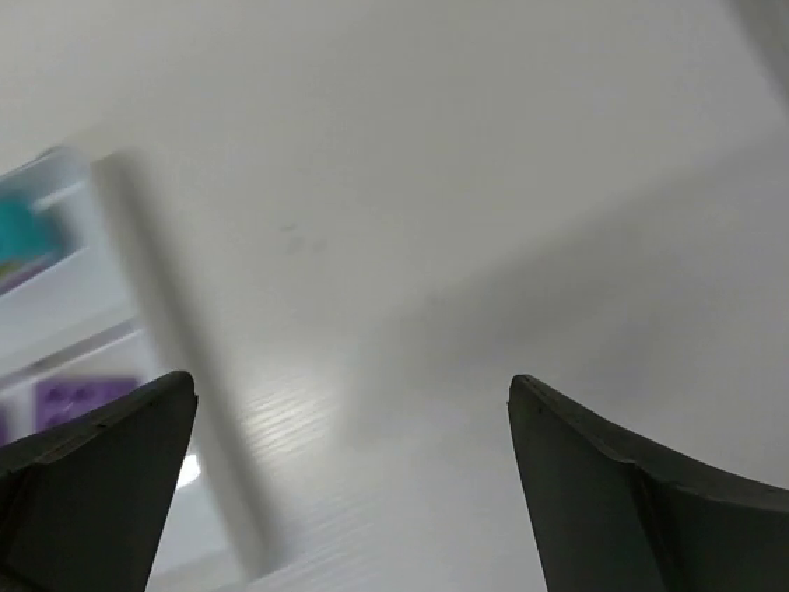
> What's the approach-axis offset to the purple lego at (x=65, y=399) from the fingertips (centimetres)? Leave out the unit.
7.9
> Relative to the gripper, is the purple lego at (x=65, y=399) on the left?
Yep
